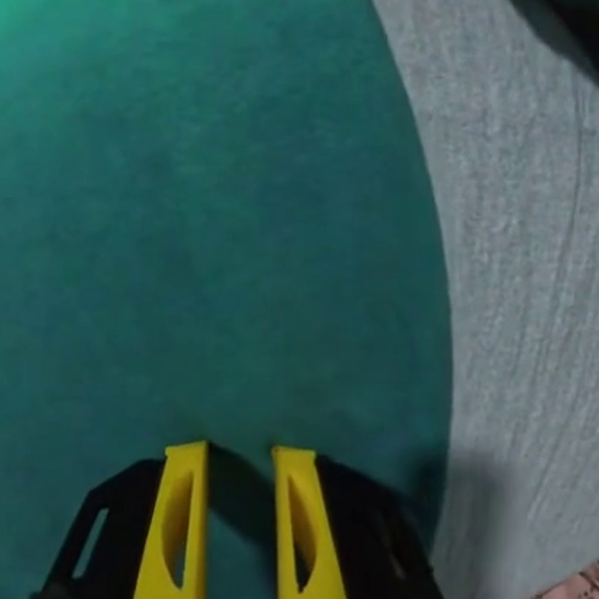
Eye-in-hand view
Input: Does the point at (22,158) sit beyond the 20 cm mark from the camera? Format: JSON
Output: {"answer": false}
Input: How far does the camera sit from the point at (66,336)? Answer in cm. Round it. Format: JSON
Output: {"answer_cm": 16}
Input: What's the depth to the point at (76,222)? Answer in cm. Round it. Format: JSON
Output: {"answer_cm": 15}
